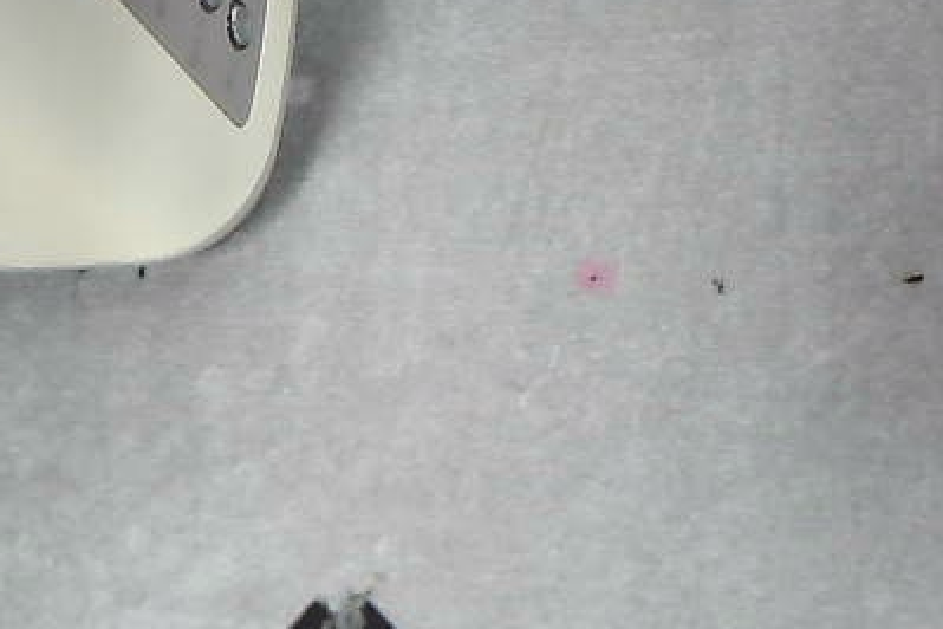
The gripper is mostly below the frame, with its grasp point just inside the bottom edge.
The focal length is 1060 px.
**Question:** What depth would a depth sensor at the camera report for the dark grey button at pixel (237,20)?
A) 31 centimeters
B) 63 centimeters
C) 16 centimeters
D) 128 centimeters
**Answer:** A

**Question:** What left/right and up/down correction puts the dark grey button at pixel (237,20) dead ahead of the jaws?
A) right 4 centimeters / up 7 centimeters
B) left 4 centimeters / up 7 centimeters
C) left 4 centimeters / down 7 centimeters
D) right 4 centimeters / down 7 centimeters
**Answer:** B

